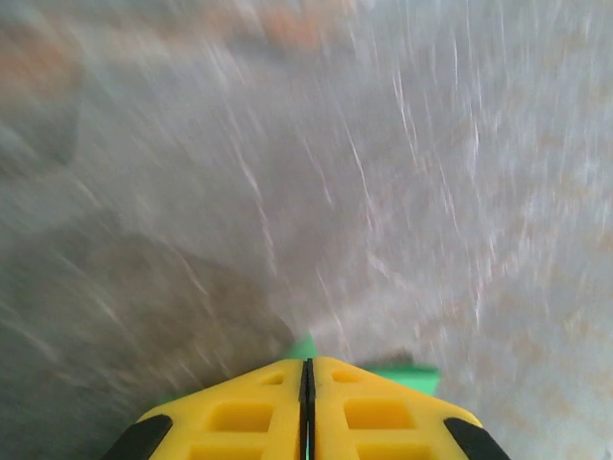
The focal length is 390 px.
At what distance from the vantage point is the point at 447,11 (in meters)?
0.098

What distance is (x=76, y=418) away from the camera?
0.063 meters

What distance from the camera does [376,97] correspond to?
8.9cm

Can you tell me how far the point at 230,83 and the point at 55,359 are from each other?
52 mm

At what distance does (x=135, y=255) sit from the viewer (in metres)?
0.063

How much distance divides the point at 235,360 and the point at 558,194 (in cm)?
16.8

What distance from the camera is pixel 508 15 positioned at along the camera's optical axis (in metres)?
0.116

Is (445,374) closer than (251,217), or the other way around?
(251,217)

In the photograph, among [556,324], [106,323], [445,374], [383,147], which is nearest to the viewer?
[106,323]

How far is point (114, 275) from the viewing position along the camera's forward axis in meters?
0.061

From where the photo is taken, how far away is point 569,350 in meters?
0.266

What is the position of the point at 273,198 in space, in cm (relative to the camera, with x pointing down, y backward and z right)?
(-0.6, -7.8, -0.7)

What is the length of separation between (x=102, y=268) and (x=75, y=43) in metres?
0.032

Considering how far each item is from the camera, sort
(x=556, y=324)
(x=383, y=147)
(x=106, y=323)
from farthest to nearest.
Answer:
(x=556, y=324) → (x=383, y=147) → (x=106, y=323)

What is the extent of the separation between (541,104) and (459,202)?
59 millimetres

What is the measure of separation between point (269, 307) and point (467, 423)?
0.139 ft

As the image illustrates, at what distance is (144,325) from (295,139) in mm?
44

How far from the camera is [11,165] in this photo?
0.050 metres

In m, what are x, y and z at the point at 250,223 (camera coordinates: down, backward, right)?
(-0.001, -0.075, -0.011)

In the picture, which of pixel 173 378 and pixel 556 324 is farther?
pixel 556 324

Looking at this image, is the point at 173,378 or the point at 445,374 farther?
the point at 445,374

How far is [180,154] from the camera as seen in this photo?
6.3cm

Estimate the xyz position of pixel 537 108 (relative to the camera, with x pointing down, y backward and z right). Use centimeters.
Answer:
(-4.5, -14.4, 8.5)
